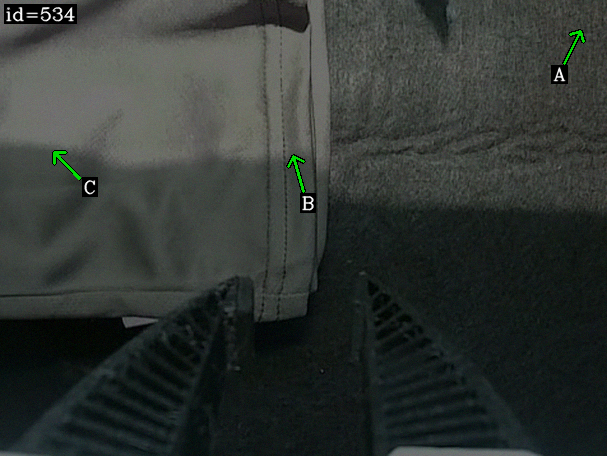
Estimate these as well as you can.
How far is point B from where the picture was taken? 9.5 in
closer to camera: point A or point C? Point C
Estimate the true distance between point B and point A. 6.0 in
